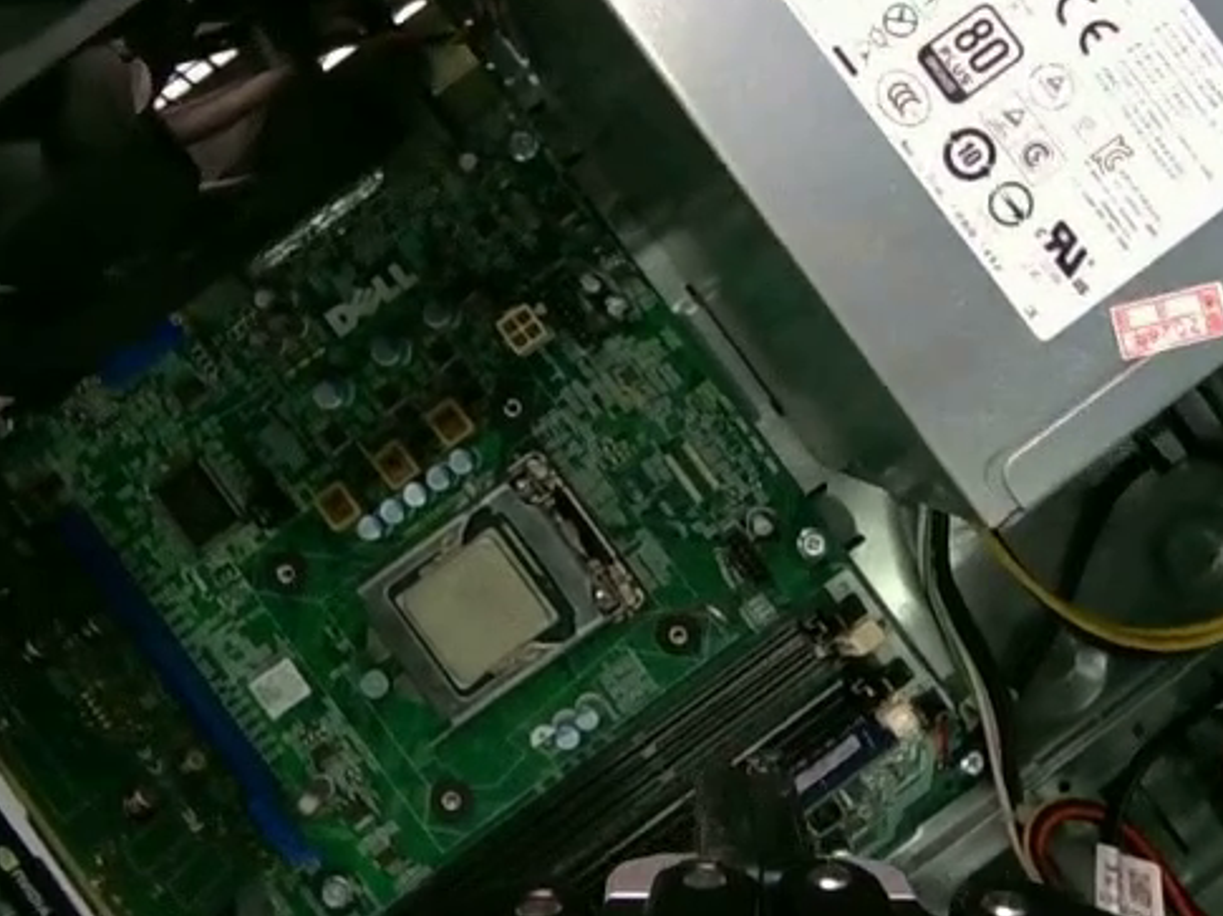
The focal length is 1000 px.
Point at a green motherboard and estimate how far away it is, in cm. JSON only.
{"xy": [424, 510], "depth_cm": 26.5}
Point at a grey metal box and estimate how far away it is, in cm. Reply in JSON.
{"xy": [732, 140], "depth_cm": 12.7}
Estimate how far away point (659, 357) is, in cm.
26.8
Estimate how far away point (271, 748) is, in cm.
26.4
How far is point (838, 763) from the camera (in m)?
0.245
